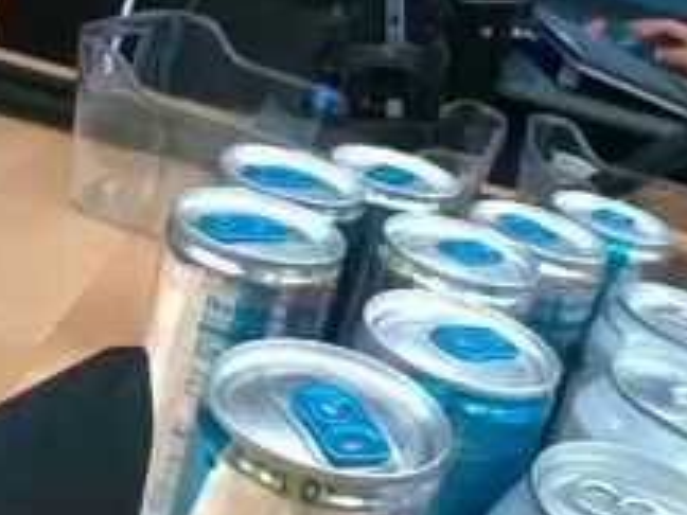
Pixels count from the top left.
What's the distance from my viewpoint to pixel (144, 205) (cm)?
It's 61.6 centimetres away.
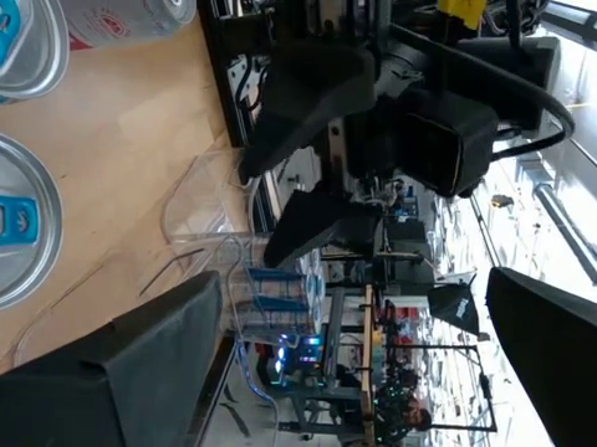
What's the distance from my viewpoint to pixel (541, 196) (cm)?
It's 362.2 centimetres away.
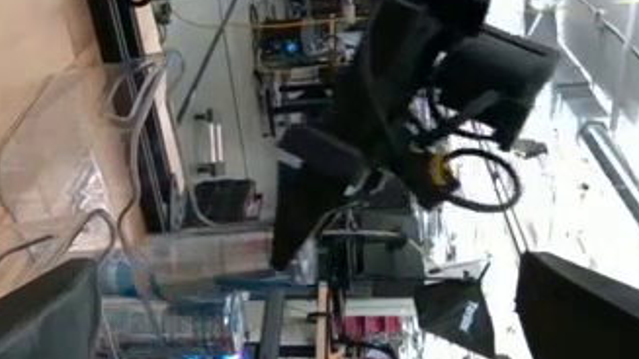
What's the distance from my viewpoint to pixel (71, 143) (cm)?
It's 49.0 centimetres away.
